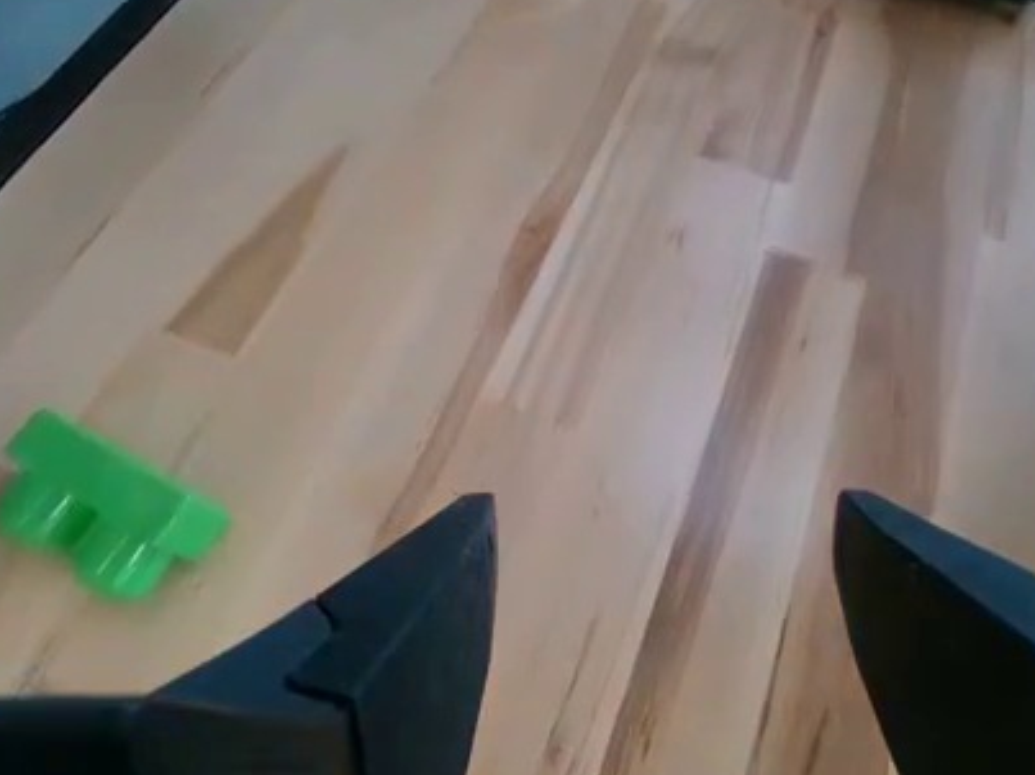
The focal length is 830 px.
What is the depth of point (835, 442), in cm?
32.4
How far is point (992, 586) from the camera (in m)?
0.076
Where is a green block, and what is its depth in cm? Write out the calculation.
Position in the image: (93, 506)
Endpoints: (19, 467), (181, 561)
Span in pixels = sqrt((181 - 19)**2 + (561 - 467)**2) = 187 px
Real span ~ 6.0 cm
Depth = focal length * real span / span in pixels = 830 * 6.0 / 187 = 26.6 cm
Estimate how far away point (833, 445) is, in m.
0.324
